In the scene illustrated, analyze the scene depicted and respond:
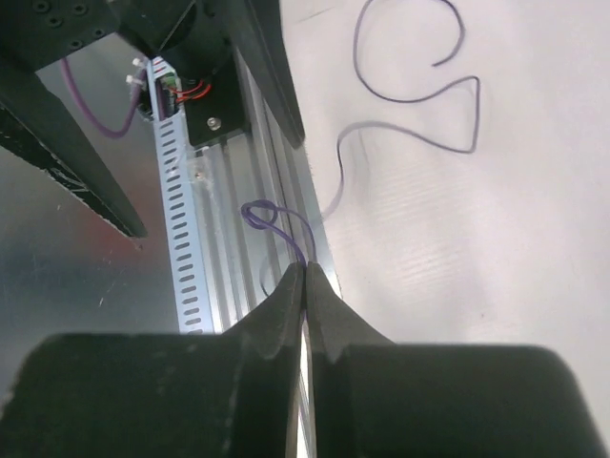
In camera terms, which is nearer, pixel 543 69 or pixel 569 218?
pixel 569 218

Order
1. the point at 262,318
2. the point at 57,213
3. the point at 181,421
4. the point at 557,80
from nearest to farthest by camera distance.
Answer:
the point at 181,421 → the point at 262,318 → the point at 557,80 → the point at 57,213

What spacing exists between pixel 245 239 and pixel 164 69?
0.241 meters

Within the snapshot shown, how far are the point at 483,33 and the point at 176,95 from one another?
1.042 feet

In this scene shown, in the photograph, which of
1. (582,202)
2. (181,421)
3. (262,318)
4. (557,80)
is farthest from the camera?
(557,80)

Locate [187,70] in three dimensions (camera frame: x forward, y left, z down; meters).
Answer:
(0.376, 0.121, -0.167)

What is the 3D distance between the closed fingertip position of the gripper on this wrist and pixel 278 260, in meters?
0.194

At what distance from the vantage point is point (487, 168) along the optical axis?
0.297 m

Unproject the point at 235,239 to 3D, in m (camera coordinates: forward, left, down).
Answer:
(0.360, 0.068, 0.006)

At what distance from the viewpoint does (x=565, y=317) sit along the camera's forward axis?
0.262 meters

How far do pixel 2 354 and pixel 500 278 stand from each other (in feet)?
1.768

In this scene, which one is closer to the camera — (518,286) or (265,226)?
(518,286)

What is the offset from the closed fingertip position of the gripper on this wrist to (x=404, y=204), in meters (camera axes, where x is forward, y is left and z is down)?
(0.164, -0.084, -0.042)

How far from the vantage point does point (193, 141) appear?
39.1 centimetres

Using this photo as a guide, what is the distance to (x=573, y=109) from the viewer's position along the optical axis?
284 mm

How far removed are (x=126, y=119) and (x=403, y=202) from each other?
0.337 m

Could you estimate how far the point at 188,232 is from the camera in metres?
0.380

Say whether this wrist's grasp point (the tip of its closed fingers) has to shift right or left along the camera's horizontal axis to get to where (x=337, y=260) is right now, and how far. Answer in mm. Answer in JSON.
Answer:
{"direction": "right", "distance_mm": 29}

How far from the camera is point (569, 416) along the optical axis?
3.0 cm

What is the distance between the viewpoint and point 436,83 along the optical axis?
0.324 metres

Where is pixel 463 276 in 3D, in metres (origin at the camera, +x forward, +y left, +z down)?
(0.288, -0.122, 0.033)

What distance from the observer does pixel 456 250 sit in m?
0.293

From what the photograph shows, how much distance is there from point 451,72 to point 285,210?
19.0 centimetres

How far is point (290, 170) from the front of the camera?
1.167ft

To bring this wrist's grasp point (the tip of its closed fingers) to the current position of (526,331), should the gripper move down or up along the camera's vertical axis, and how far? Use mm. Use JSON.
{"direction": "down", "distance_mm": 53}

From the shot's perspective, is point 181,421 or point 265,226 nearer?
point 181,421

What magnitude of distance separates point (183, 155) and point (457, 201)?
0.280m
